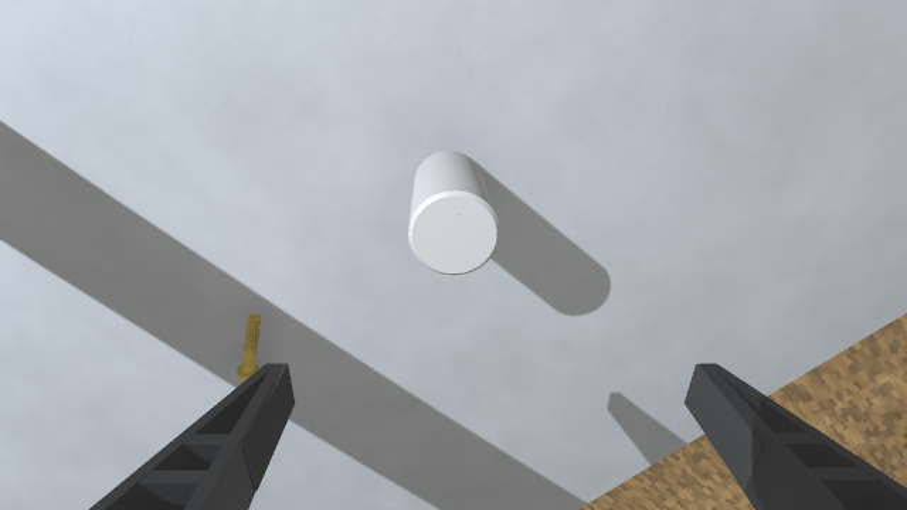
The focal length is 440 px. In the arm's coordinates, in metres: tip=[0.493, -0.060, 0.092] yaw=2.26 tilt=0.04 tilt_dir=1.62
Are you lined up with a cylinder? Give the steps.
Cylinder: at (452, 216)
Going straight down, the gripper lands at: (470, 263)
Error right in the image ≈ -0.006 m
Error up in the image ≈ 0.016 m
Image right, in the arm's axes = (cos(yaw), sin(yaw)) = (cos(2.26), sin(2.26)) = (-0.636, 0.772)
Image up, in the arm's axes = (-sin(yaw), cos(yaw)) = (-0.772, -0.636)
Move = error right * image right + error up * image up = -0.006 * (-0.636, 0.772) + 0.016 * (-0.772, -0.636) = (-0.009, -0.015) m
Target = tip + move = (0.493, -0.060) + (-0.009, -0.015) = (0.484, -0.075) m
Distance to move = sqrt((-0.009)^2 + (-0.015)^2) = 0.017 m
Lined up (within 0.02 m)? 0.017 < 0.02, so yes
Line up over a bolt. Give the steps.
Bolt: at (250, 349)
Going straight down, the gripper lands at: (470, 263)
Error right in the image ≈ -0.101 m
Error up in the image ≈ -0.071 m
Image right, in the arm's axes = (cos(yaw), sin(yaw)) = (cos(2.26), sin(2.26)) = (-0.636, 0.772)
Image up, in the arm's axes = (-sin(yaw), cos(yaw)) = (-0.772, -0.636)
Move = error right * image right + error up * image up = -0.101 * (-0.636, 0.772) + (-0.071) * (-0.772, -0.636) = (0.119, -0.033) m
Target = tip + move = (0.493, -0.060) + (0.119, -0.033) = (0.612, -0.093) m
Distance to move = sqrt(0.119^2 + (-0.033)^2) = 0.123 m
Lined up already (within 0.02 m)? 0.123 >= 0.02, so no
